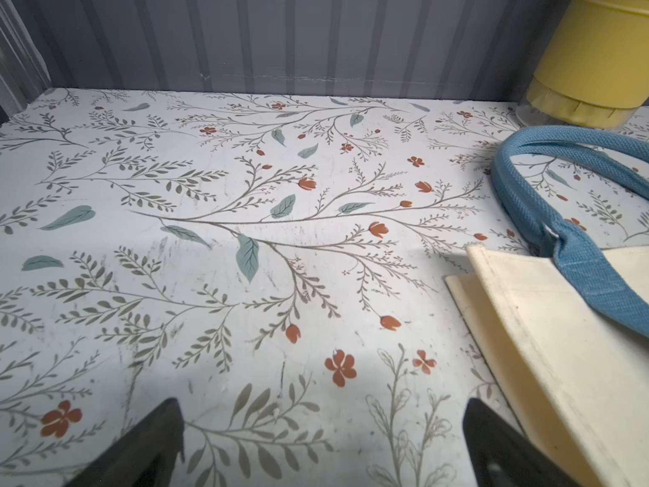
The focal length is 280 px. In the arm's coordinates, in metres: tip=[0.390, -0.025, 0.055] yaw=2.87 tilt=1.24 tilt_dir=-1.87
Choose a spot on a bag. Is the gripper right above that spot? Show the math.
Bag: at (614, 397)
Where the gripper would land: (313, 444)
Gap right in the image ≈ 0.138 m
Gap up in the image ≈ 0.016 m
Image right, in the arm's axes = (cos(yaw), sin(yaw)) = (cos(2.87), sin(2.87)) = (-0.963, 0.268)
Image up, in the arm's axes = (-sin(yaw), cos(yaw)) = (-0.268, -0.963)
Move = gap right * image right + gap up * image up = 0.138 * (-0.963, 0.268) + 0.016 * (-0.268, -0.963) = (-0.137, 0.022) m
New position = tip + move = (0.390, -0.025) + (-0.137, 0.022) = (0.253, -0.003) m
Distance to move = sqrt((-0.137)^2 + 0.022^2) = 0.139 m
Lined up (within 0.02 m)? 0.139 >= 0.02, so no
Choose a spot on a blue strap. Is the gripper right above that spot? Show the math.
Blue strap: at (558, 239)
Where the gripper would land: (313, 444)
Gap right in the image ≈ 0.163 m
Gap up in the image ≈ 0.110 m
Image right, in the arm's axes = (cos(yaw), sin(yaw)) = (cos(2.87), sin(2.87)) = (-0.963, 0.268)
Image up, in the arm's axes = (-sin(yaw), cos(yaw)) = (-0.268, -0.963)
Move = gap right * image right + gap up * image up = 0.163 * (-0.963, 0.268) + 0.110 * (-0.268, -0.963) = (-0.186, -0.062) m
New position = tip + move = (0.390, -0.025) + (-0.186, -0.062) = (0.204, -0.087) m
Distance to move = sqrt((-0.186)^2 + (-0.062)^2) = 0.196 m
Lined up (within 0.02 m)? 0.196 >= 0.02, so no
